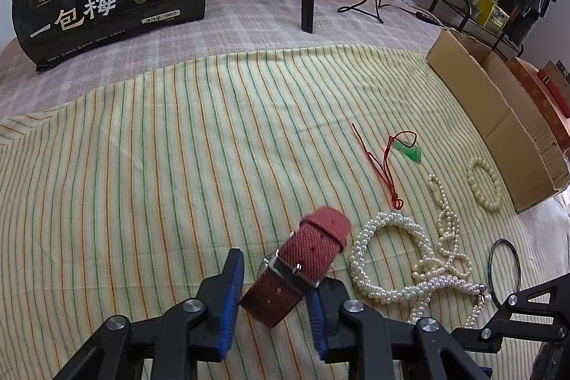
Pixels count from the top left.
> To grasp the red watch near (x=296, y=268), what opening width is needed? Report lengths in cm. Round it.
2cm or so.
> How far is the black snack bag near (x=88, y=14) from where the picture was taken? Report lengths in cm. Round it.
About 17cm from the camera.
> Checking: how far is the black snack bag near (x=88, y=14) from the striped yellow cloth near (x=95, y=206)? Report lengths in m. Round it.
Somewhere around 0.23m.
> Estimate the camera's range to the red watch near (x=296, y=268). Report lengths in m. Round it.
Roughly 0.09m from the viewpoint.
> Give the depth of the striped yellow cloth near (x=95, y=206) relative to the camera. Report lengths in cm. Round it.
The depth is 13cm.
